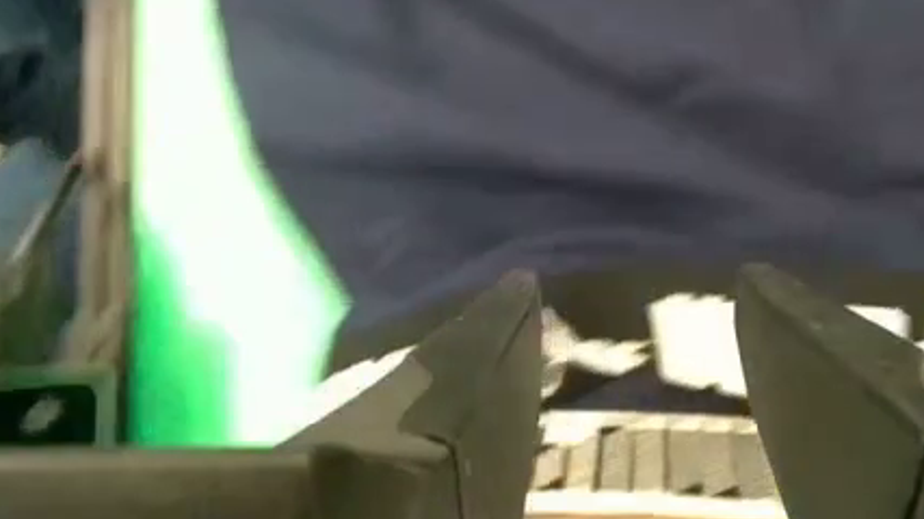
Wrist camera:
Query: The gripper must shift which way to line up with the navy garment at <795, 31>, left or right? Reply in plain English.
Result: In this image, the navy garment at <795, 31> sits on the gripper's right.
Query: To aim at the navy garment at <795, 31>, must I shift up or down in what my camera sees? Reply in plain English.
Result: Going by the hand-eye camera, the hand must shift toward the navy garment at <795, 31> up.
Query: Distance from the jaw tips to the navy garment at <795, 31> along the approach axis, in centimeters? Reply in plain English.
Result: Projected onto the approach axis, the distance from the fingertips to the navy garment at <795, 31> comes to 12.0cm.
